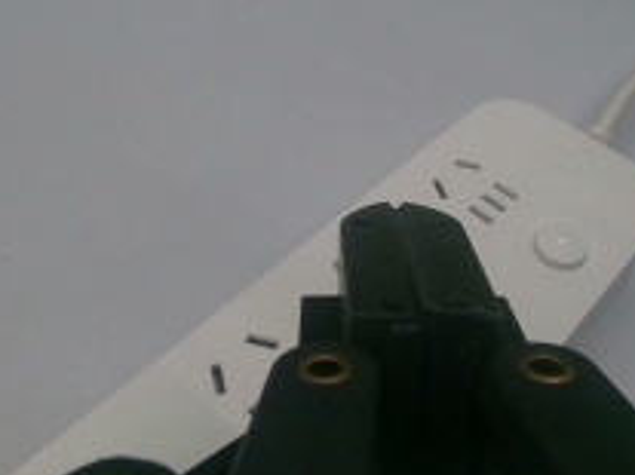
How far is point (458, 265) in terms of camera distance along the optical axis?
3.31 inches

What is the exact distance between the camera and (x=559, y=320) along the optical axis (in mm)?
167

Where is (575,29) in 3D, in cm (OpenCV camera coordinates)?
(11.7, -9.5, 29.8)

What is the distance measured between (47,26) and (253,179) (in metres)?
0.12

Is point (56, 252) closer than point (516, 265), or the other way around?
point (516, 265)

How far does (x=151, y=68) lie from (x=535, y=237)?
0.17 meters

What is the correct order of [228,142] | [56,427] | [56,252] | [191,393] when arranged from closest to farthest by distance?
1. [191,393]
2. [56,427]
3. [56,252]
4. [228,142]

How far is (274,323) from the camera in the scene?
162mm

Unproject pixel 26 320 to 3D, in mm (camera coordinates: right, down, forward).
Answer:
(-84, 24, 194)

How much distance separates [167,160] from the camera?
236 mm

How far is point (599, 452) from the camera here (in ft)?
0.19

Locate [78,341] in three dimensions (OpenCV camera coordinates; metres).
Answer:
(-0.068, 0.030, 0.191)

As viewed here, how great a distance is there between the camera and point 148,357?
189 mm

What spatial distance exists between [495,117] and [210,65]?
119 mm

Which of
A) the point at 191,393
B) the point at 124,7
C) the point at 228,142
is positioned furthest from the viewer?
the point at 124,7

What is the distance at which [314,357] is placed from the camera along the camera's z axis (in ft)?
0.24

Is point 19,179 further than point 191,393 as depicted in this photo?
Yes

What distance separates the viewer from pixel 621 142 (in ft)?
0.84

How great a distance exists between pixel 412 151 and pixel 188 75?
9.4 cm

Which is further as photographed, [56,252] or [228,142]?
[228,142]

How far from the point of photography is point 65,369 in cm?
18.6

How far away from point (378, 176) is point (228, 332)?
9.9 cm
